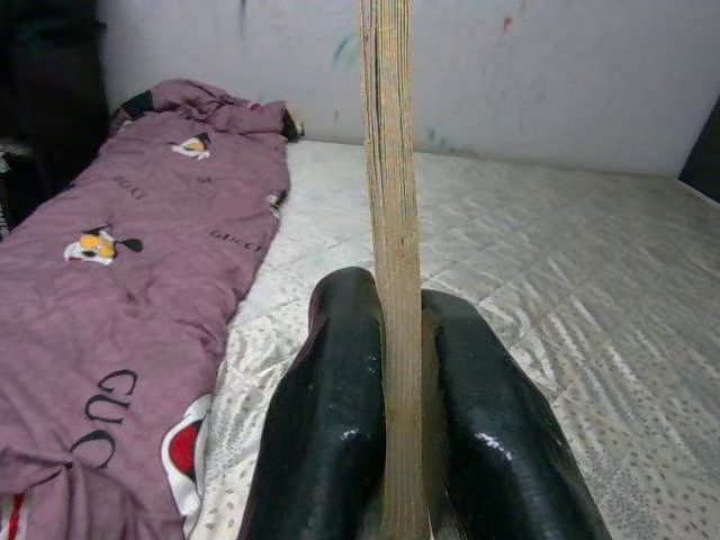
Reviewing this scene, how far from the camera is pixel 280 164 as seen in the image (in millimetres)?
1127

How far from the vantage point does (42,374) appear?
1.702ft

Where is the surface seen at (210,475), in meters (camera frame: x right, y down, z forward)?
(-0.160, 0.214, 0.473)

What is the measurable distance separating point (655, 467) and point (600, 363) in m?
0.174

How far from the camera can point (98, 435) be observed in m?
0.452

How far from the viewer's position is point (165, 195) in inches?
36.86

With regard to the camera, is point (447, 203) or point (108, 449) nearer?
point (108, 449)

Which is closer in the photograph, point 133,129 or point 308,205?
point 308,205

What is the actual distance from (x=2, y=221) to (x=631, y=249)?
1.525 m

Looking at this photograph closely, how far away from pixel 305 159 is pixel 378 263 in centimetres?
124.1

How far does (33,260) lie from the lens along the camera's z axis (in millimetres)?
718

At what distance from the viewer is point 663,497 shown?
1.662ft

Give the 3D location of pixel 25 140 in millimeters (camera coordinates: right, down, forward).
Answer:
(-780, -299, 1046)

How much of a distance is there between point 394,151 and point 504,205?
114.9 centimetres

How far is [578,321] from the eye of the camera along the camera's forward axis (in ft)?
2.543

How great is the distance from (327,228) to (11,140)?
30.39 inches

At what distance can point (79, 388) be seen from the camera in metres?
0.502

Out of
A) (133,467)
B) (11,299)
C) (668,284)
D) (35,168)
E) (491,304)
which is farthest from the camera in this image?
(35,168)

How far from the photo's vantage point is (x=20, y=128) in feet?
3.376

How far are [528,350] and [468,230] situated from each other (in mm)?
388

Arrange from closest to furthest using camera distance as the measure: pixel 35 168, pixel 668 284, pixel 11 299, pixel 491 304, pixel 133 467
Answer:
1. pixel 133 467
2. pixel 11 299
3. pixel 491 304
4. pixel 668 284
5. pixel 35 168

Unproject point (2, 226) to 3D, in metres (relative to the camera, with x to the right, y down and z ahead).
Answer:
(-0.909, -0.108, 1.143)

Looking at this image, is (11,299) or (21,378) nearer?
(21,378)
